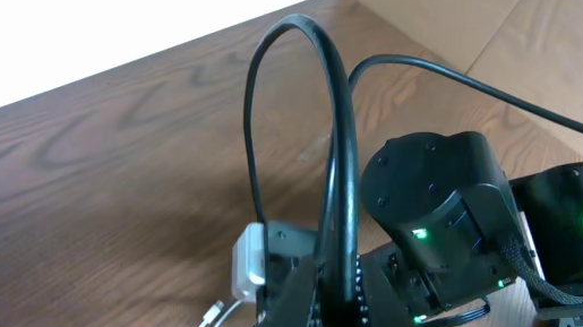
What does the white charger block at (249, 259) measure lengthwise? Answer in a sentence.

The overall length of the white charger block at (249, 259) works out to 4.4 centimeters.

